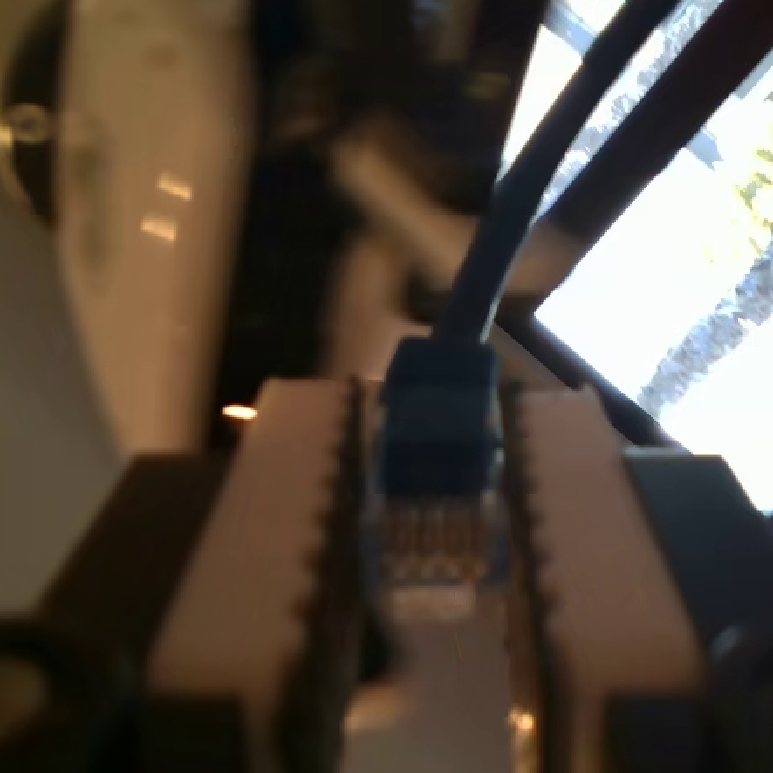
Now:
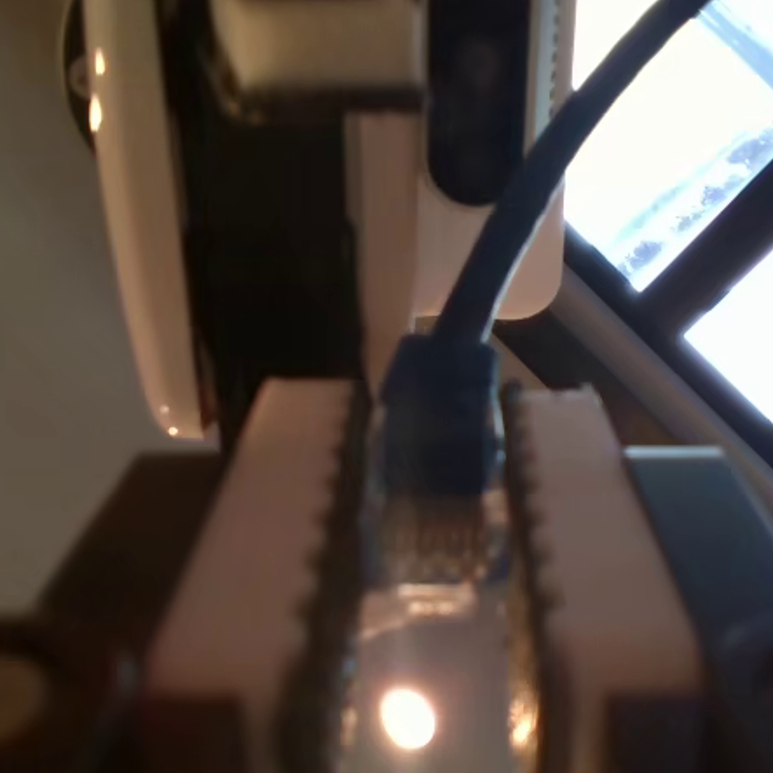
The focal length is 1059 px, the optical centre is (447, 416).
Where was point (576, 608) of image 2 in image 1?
on the gripper
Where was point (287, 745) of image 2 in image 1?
on the gripper
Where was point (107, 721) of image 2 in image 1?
on the gripper
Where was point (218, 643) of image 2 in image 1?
on the gripper
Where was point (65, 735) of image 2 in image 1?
on the gripper
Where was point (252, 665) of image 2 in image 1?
on the gripper
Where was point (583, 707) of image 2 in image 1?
on the gripper
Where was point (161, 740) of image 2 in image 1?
on the gripper
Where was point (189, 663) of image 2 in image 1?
on the gripper
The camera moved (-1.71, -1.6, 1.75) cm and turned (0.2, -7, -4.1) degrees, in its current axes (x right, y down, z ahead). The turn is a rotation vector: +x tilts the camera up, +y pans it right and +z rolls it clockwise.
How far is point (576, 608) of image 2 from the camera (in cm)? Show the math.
Match in image 1: it moves with the camera, so can't triangulate
Estimated depth ≈ 8.0 cm
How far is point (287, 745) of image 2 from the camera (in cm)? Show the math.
Match in image 1: it moves with the camera, so can't triangulate
Estimated depth ≈ 7.0 cm
